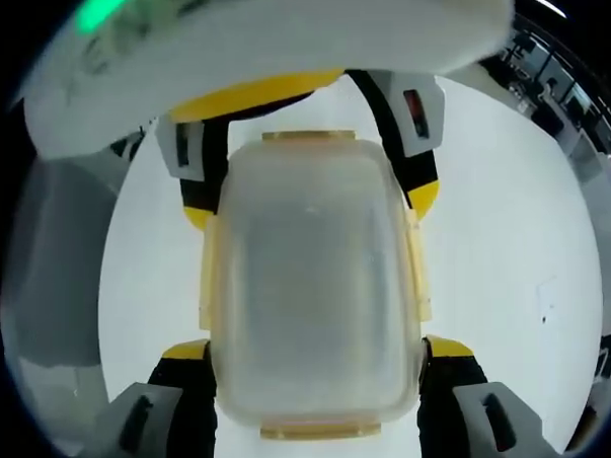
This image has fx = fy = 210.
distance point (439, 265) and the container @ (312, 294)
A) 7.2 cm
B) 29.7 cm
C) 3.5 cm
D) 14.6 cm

D)

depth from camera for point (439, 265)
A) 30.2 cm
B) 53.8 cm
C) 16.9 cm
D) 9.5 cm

C)

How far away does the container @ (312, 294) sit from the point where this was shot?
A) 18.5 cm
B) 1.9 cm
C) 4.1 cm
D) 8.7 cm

D)

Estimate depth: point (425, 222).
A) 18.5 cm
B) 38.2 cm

A)

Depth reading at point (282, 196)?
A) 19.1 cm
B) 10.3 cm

B)

